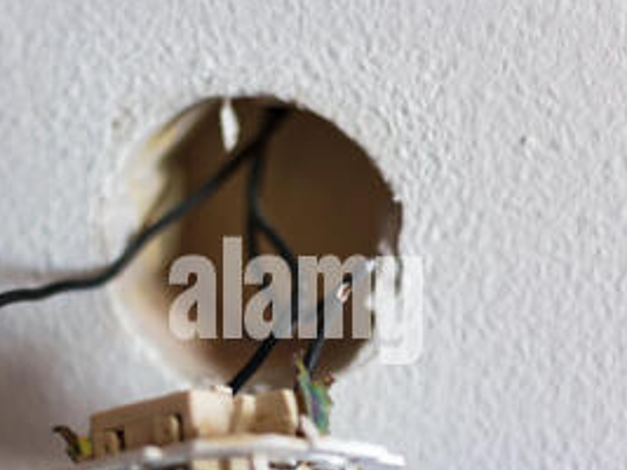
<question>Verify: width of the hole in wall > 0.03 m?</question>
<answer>Yes.</answer>
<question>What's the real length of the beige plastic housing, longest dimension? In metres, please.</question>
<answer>0.039 m.</answer>
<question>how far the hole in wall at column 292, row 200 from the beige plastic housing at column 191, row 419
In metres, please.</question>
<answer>0.131 m.</answer>
